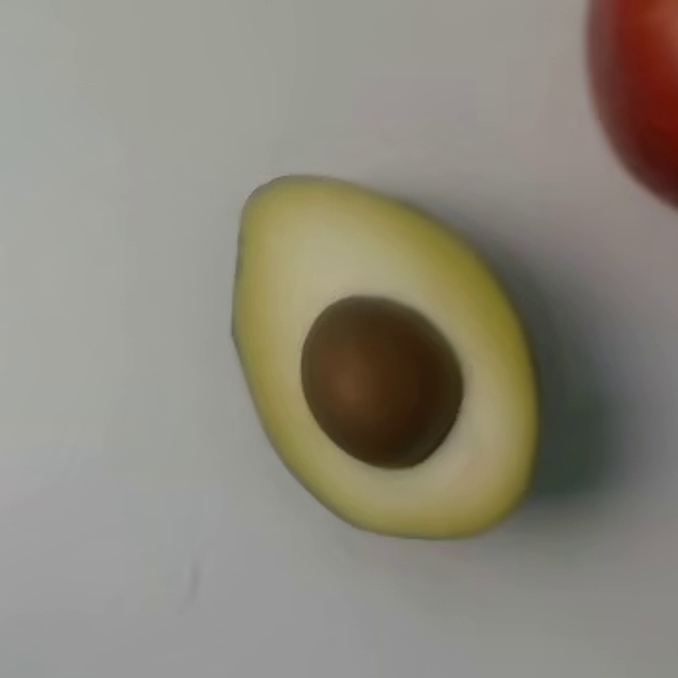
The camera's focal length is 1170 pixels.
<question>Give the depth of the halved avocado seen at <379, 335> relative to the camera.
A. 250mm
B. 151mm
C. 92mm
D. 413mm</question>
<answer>A</answer>
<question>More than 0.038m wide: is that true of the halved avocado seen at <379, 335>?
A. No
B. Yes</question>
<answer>B</answer>
